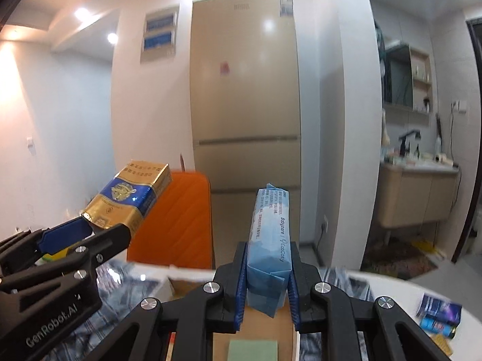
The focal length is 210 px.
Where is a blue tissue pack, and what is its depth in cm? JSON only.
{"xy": [269, 265], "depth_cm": 8.9}
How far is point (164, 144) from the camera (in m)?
1.394
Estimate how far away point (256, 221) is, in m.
0.117
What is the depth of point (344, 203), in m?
1.126
